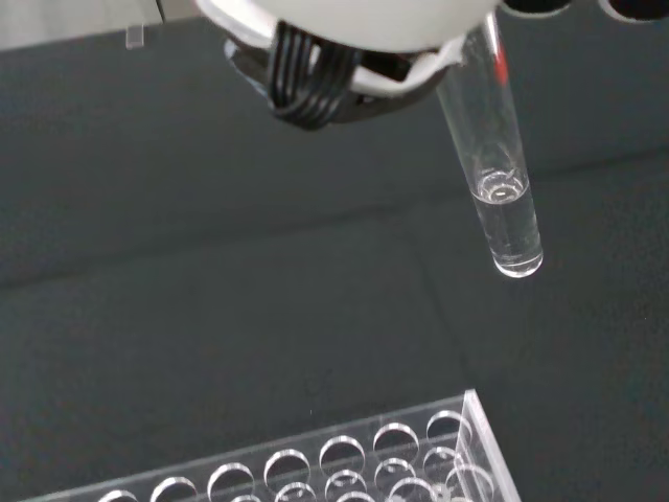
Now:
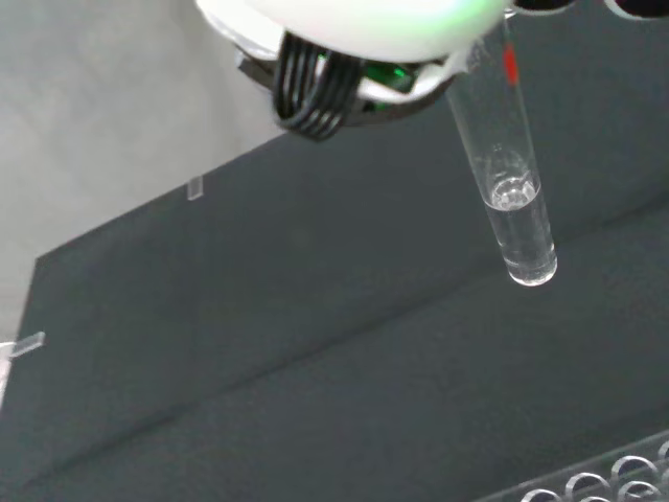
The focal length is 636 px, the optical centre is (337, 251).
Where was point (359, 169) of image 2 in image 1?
[69, 112]
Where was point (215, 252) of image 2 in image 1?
out of view
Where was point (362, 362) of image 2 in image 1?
out of view
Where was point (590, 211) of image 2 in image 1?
[282, 212]
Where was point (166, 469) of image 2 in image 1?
out of view
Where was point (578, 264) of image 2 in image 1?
[251, 262]
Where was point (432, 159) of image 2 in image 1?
[152, 121]
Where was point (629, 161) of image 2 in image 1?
[337, 172]
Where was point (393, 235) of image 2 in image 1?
[75, 191]
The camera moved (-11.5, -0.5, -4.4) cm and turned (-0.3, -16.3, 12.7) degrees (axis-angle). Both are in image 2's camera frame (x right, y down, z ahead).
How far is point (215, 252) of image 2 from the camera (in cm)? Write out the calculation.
In image 1: out of view, so can't triangulate
Estimated depth ~ 68.6 cm
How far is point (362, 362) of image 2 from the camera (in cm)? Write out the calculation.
In image 1: out of view, so can't triangulate
Estimated depth ~ 51.6 cm
